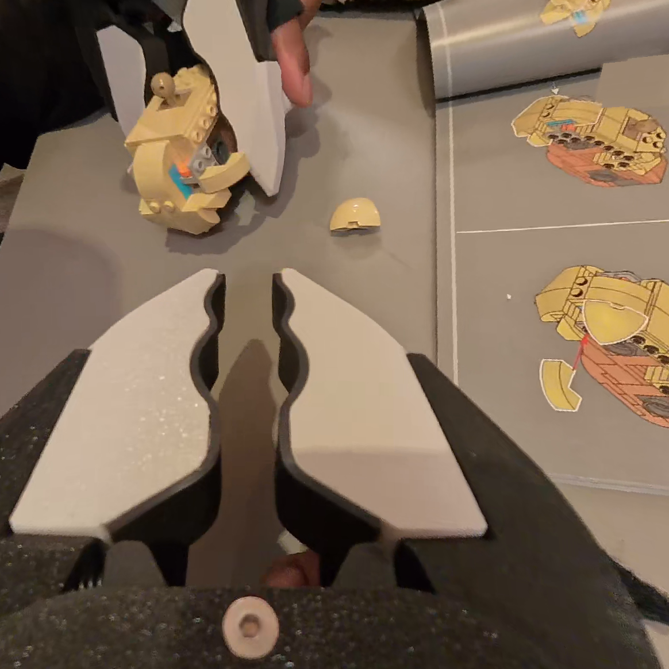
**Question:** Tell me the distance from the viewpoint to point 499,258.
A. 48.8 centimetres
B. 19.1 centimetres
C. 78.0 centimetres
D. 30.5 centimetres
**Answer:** B.

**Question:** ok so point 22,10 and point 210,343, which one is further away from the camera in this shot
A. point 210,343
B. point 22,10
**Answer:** B.

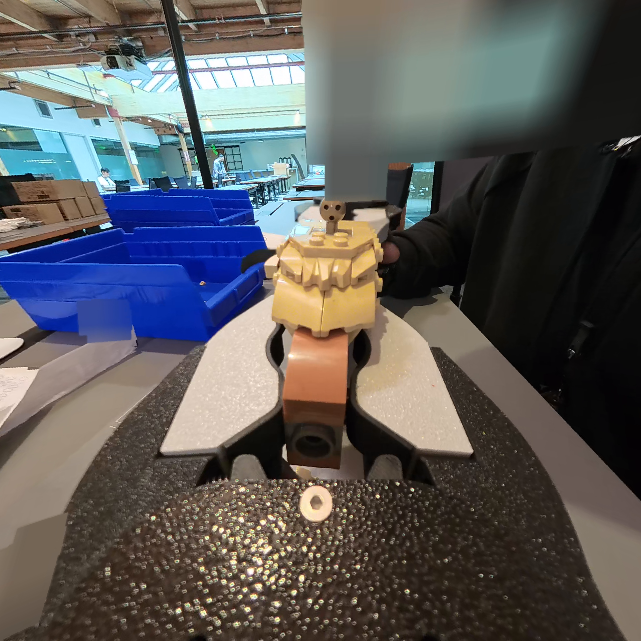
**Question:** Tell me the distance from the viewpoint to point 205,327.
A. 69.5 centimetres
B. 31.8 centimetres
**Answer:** B.

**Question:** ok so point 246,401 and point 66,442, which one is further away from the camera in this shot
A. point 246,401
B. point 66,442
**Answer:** B.

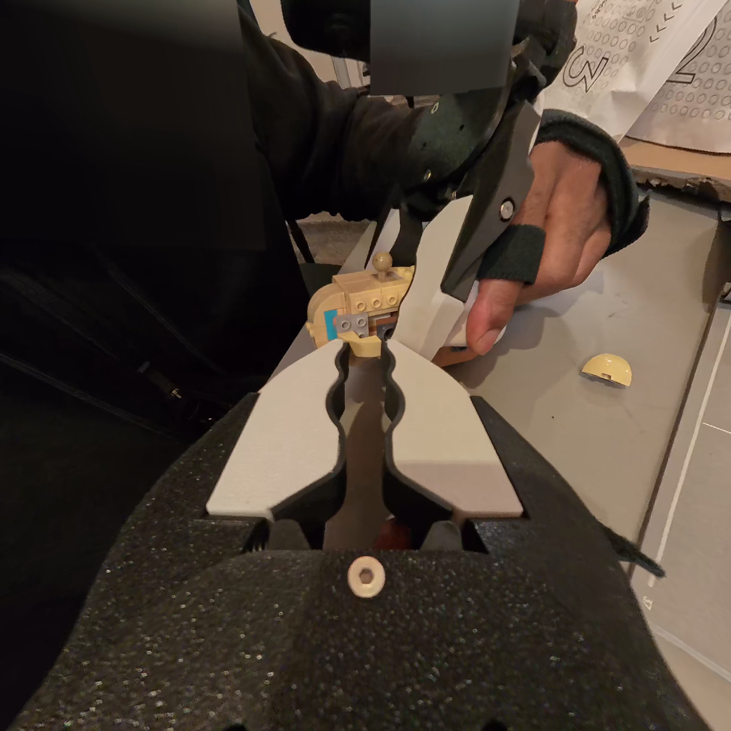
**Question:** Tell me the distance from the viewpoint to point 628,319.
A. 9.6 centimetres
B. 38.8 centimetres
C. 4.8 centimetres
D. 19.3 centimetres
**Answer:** D.

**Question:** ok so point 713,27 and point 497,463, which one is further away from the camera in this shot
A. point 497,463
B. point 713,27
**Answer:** B.

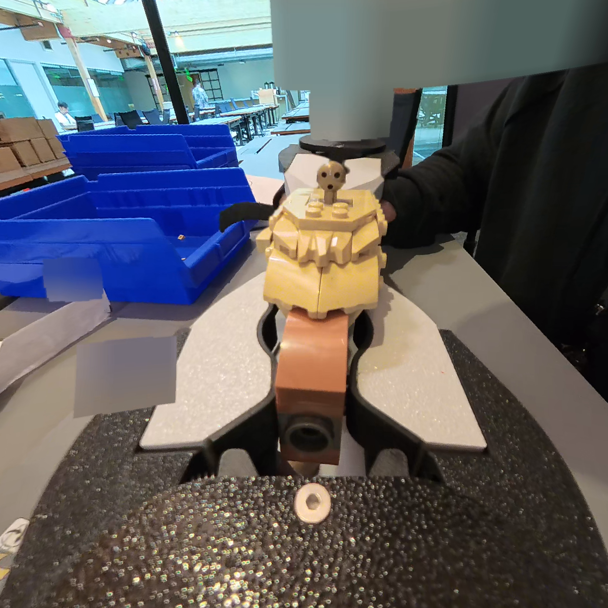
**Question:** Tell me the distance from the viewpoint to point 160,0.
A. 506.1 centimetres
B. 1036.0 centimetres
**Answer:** A.

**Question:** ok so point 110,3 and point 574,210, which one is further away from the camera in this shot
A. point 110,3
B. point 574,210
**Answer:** A.

